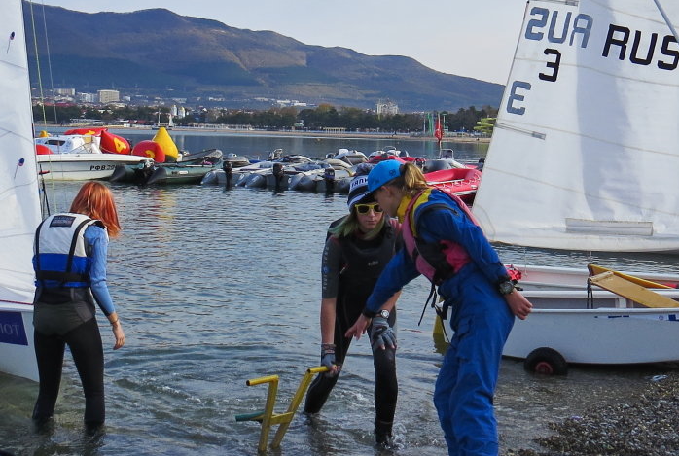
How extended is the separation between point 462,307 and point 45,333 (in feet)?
11.0

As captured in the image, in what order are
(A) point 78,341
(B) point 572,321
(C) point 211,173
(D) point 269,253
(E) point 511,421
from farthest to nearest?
(C) point 211,173
(D) point 269,253
(B) point 572,321
(E) point 511,421
(A) point 78,341

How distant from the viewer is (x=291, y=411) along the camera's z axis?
688 centimetres

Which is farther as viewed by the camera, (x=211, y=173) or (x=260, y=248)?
(x=211, y=173)

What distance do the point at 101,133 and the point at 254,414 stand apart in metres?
48.6

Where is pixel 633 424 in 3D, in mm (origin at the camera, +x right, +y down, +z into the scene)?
(2572, 1717, 7479)

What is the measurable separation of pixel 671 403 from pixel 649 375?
1.40 meters

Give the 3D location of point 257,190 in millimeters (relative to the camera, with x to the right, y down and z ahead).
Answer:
(-4263, -1959, 45359)

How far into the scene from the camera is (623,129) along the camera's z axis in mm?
10156

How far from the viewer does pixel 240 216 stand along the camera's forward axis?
1250 inches

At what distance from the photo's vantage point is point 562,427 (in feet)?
25.0

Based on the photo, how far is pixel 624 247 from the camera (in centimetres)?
1043

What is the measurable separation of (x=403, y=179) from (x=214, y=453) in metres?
3.13

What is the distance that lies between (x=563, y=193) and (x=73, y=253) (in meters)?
6.20

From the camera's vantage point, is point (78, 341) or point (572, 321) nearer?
point (78, 341)

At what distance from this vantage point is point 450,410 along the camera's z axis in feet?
17.1

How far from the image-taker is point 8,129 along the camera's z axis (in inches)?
381

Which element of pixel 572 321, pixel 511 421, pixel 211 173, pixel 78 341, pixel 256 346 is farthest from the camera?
pixel 211 173

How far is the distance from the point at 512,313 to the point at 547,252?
18.4m

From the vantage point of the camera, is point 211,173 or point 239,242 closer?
point 239,242

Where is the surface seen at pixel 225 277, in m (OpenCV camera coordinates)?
(-2.32, 1.01, 17.67)

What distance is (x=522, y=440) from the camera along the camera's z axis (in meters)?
7.36

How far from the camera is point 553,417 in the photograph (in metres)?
8.06
